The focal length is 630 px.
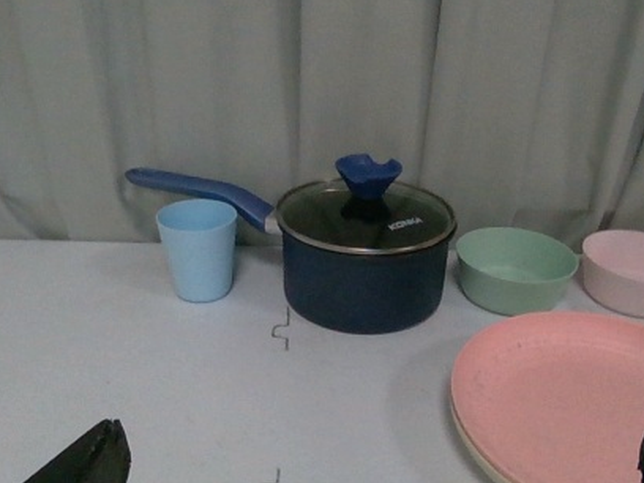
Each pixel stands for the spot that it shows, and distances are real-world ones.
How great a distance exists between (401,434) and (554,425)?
114mm

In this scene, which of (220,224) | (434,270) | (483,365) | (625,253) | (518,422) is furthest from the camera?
(625,253)

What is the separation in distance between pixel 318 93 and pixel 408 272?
0.200m

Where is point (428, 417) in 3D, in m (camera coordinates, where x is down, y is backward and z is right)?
(0.134, -0.471, 0.081)

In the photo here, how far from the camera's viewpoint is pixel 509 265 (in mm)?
678

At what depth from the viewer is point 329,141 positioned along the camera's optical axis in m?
0.646

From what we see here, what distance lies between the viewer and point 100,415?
467 millimetres

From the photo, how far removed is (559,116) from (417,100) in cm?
14.8

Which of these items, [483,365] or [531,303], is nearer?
[483,365]

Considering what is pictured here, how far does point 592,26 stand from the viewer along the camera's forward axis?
602 millimetres

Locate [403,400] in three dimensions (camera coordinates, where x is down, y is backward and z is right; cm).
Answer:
(12.5, -48.9, 6.4)

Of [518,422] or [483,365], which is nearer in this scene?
[518,422]

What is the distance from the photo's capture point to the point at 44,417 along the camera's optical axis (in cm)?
46.5

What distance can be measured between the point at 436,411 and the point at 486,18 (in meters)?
0.351

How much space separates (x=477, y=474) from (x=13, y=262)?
0.525m

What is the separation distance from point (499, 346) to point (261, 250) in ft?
0.986

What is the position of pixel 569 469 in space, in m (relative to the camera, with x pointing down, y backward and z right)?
(0.156, -0.419, 0.169)

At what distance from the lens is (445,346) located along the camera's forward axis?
0.558m

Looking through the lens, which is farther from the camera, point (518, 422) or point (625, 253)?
point (625, 253)

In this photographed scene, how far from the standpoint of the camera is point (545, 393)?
49.0cm

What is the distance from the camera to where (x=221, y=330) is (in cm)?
57.2

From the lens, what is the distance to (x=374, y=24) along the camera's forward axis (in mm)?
588

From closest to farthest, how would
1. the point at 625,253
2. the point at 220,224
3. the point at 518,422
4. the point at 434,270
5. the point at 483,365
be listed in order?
the point at 518,422, the point at 483,365, the point at 434,270, the point at 220,224, the point at 625,253
